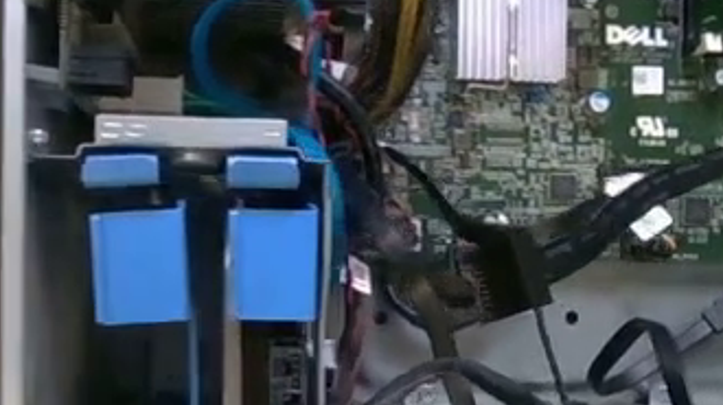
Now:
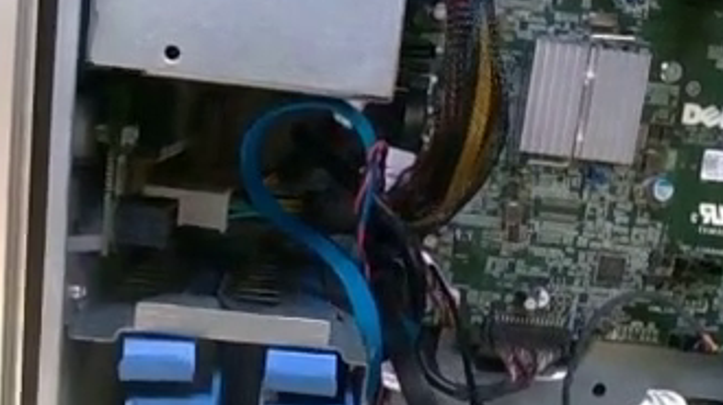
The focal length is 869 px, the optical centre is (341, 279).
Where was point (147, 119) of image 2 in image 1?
out of view
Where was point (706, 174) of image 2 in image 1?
[637, 89]
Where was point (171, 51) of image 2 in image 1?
out of view
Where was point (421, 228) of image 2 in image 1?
[371, 115]
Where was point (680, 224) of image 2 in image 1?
[621, 139]
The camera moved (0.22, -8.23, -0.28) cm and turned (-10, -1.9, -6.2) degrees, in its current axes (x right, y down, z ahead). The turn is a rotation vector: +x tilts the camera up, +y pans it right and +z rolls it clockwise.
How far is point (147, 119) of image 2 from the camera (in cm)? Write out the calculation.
Match in image 1: out of view, so can't triangulate
Depth ≈ 21.2 cm
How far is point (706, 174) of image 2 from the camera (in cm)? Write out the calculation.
Match in image 1: (637, 89)
Lens distortion: small
Without the rotation = (637, 89) rotated by (10, 1.9, 6.2) degrees = (715, -43)
Shift in y = -43 - 174 = -217 px
Pixels from centre = -43 - 279 = -322 px
Depth = (focal length · move down - pixels from centre · move ahead) / shift = (869 · (-8.23) - (-322) · (-0.28)) / (-217) = (-7151.87 - 90.16) / (-217) = -7242.03 / (-217) = 33.4 cm
